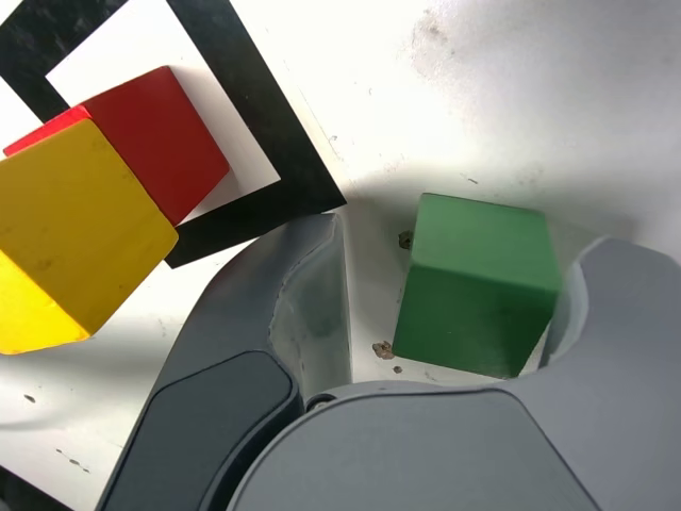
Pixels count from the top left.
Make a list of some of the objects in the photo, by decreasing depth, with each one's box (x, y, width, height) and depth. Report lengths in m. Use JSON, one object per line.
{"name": "red cube", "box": [4, 66, 225, 160], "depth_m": 0.124}
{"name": "green cube", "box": [394, 194, 167, 184], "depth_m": 0.110}
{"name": "yellow cube", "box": [0, 120, 178, 235], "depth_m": 0.097}

